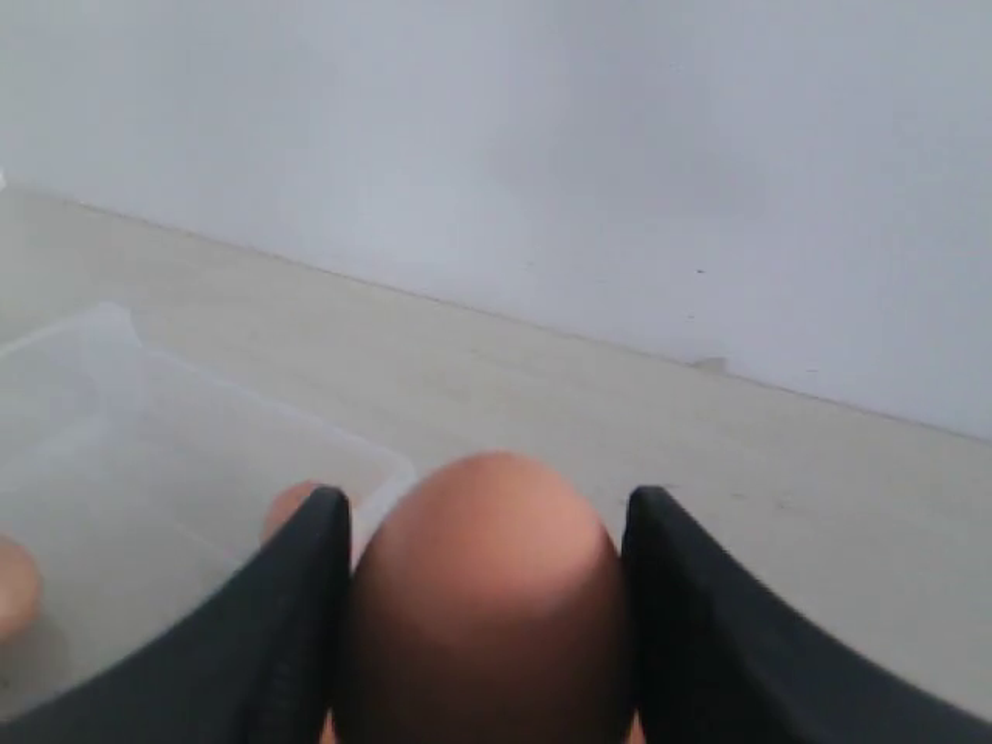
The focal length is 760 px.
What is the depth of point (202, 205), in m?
0.685
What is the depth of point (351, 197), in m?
0.585
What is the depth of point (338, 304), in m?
0.575
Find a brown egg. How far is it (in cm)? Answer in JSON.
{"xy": [487, 631], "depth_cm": 8.7}
